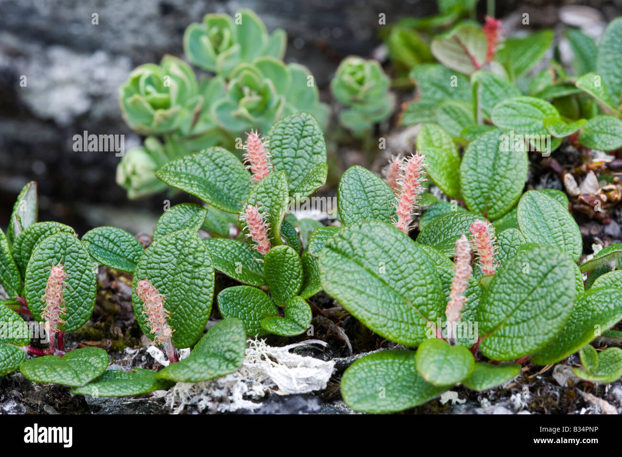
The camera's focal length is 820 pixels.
What is the distance between the camera and the pink catkin at (459, 279)? I need it in cm. Return JSON. Answer: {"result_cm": 18.0}
How far off is the small green leaf at (383, 280) from the white foreground lichen clump at (254, 380)? I need it in cm. Return JSON. Answer: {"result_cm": 4.1}
Determine whether the spot at pixel (249, 286) is positioned at a distance of less than 50 cm from the camera. Return JSON. Answer: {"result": true}
The spot at pixel (361, 229) and the spot at pixel (285, 163): which of them is farther from the lens? Return JSON. Answer: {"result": "spot at pixel (285, 163)"}
Looking at this photo, what's the depth of the white foreground lichen clump? I need it in cm. Return JSON. Answer: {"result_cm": 20.1}
